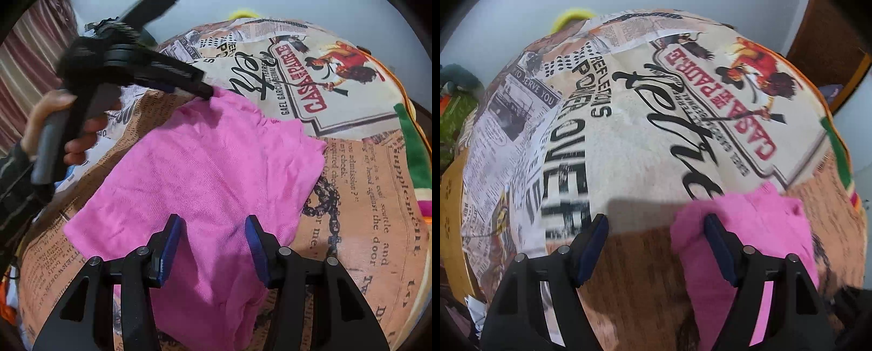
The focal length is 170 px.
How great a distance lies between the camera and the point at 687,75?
253mm

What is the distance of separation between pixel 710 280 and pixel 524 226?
6.80 inches

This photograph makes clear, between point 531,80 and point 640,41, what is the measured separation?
24.7 centimetres

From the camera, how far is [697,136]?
20.1 centimetres

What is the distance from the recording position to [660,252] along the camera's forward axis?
0.13m

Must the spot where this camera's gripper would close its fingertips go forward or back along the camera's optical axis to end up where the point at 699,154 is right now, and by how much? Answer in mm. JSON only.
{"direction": "forward", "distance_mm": 54}

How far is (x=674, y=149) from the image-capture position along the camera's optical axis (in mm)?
169

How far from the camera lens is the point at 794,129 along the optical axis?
0.617ft

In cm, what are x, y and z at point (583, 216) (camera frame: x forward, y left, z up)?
(11.3, 5.5, -3.2)

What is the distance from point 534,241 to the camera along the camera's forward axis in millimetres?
101

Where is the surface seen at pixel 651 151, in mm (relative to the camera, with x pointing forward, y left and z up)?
(158, 5, 22)

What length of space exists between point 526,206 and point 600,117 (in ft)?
0.40

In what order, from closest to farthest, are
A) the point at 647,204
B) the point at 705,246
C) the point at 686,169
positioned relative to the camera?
the point at 705,246, the point at 647,204, the point at 686,169

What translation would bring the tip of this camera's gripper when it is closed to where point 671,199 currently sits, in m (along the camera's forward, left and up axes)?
(0.015, -0.013, 0.012)

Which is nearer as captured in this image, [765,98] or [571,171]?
[571,171]

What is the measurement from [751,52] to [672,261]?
38.0 centimetres

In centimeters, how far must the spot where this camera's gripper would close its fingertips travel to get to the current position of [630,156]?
5.8

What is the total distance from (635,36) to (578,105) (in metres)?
0.21

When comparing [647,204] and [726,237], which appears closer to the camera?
[726,237]

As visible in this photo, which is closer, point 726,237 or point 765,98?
point 726,237

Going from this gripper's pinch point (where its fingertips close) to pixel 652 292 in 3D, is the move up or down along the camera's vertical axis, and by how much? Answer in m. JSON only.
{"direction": "down", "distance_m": 0.069}

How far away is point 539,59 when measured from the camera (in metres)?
0.24

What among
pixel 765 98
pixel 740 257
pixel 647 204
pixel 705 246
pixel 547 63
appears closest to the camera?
pixel 740 257

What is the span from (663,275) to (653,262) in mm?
16

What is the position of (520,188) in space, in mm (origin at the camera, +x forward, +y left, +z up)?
(157, 173, -19)

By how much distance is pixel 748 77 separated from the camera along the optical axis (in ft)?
0.73

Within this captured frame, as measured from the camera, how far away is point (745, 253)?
0.228ft
